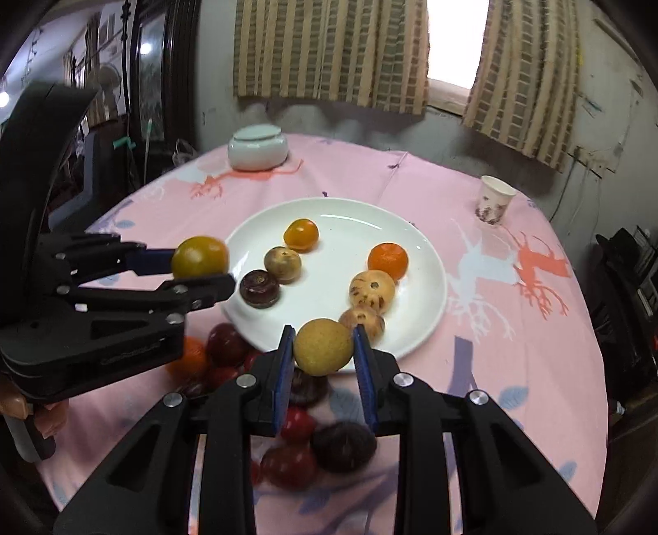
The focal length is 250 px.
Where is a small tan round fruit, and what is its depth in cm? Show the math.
Location: (323, 346)
Edges: (317, 318), (328, 374)
Size in pixels = sqrt((328 - 317)^2 + (374 - 318)^2) = 57 px
True size: about 2.7 cm
Depth = focal length * true size / size in pixels = 250 * 2.7 / 57 = 11.8 cm
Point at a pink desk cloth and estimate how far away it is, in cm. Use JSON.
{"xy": [515, 335], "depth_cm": 23.5}
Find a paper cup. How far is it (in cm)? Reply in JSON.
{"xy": [494, 196], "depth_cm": 35.8}
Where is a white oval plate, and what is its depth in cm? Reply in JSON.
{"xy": [350, 227], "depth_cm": 35.0}
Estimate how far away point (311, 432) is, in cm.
15.9
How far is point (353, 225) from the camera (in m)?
0.351
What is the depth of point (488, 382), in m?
0.200
